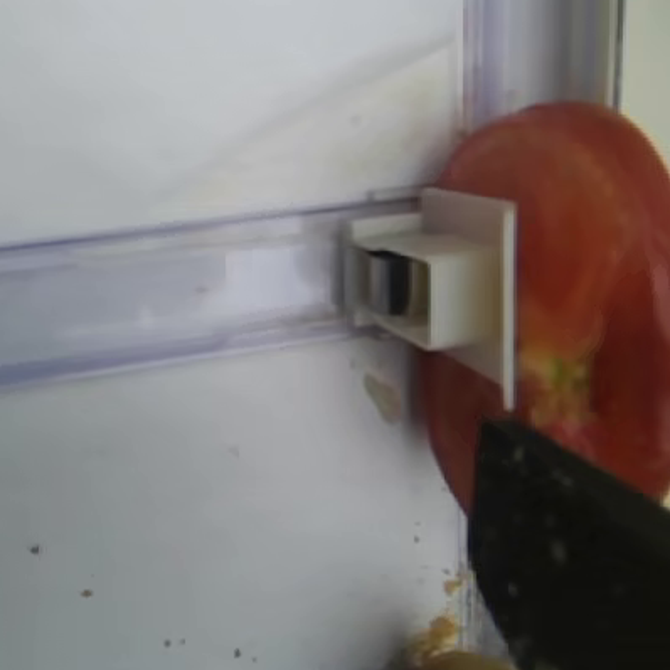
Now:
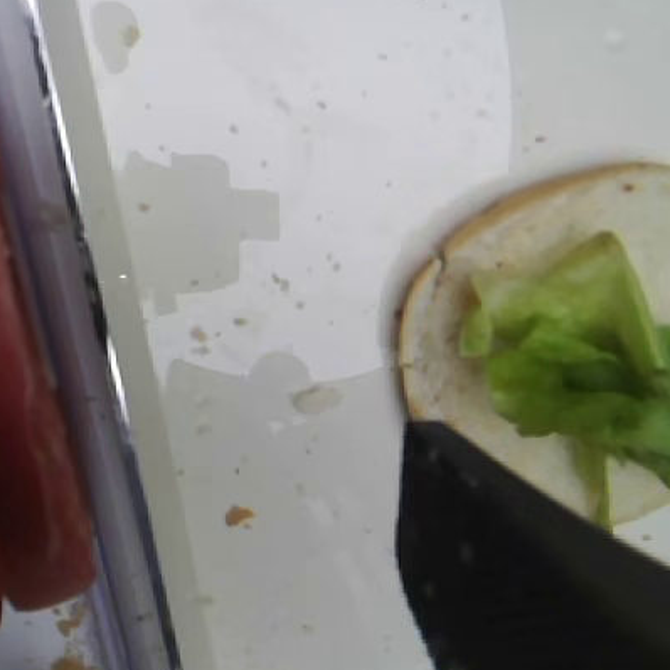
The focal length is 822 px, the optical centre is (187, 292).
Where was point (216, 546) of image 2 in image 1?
hidden
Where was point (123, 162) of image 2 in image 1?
hidden
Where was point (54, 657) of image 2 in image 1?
[435, 615]
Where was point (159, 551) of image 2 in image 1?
hidden
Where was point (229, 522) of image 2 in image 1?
hidden
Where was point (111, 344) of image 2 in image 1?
hidden
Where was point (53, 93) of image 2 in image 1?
hidden
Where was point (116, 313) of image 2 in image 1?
hidden
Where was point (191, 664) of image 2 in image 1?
hidden
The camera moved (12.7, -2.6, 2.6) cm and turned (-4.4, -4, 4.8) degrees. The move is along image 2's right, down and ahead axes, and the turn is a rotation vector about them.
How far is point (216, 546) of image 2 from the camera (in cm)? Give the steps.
Match in image 1: hidden, so can't triangulate
Depth by eye ≈ 20.5 cm
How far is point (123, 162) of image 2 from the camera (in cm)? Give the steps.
Match in image 1: hidden, so can't triangulate
Depth by eye ≈ 17.6 cm
